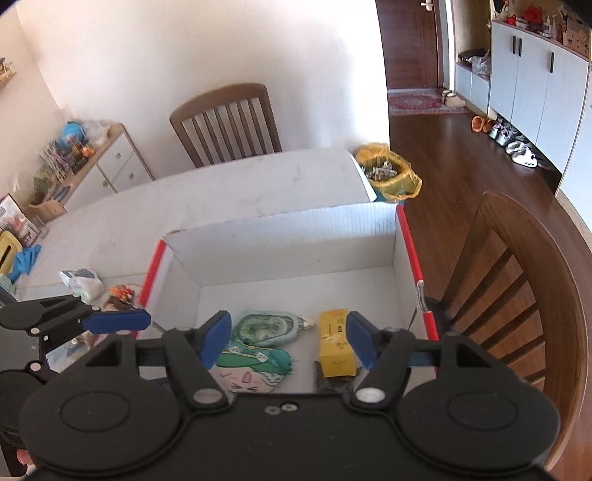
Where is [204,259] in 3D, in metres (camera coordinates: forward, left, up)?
(0.342, 0.109, -0.008)

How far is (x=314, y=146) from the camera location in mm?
1286

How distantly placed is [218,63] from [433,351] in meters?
1.257

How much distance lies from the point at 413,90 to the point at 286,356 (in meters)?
2.986

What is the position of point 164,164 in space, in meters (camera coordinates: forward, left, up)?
(1.336, 0.681, 0.483)

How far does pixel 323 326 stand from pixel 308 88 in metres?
1.119

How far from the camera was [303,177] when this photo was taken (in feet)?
1.640

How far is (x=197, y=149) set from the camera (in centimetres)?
119.1

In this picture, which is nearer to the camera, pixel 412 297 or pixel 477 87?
pixel 412 297

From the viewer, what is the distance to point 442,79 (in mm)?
2145

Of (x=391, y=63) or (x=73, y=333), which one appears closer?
(x=73, y=333)

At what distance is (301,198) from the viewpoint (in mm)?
463

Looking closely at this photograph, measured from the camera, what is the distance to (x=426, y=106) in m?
2.060

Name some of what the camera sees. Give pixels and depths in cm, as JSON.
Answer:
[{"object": "carton", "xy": [335, 352], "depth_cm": 23.5}, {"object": "dispenser", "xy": [268, 328], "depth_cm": 31.1}, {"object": "toy", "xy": [252, 370], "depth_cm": 25.3}, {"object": "yellow bin", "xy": [389, 174], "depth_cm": 119.1}, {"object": "plastic bag", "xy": [81, 283], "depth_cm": 39.8}]

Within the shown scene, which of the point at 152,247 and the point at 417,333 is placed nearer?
the point at 417,333

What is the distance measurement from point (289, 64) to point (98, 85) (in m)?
0.945

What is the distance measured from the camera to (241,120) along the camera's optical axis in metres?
1.109

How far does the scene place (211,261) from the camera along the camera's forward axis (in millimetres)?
345
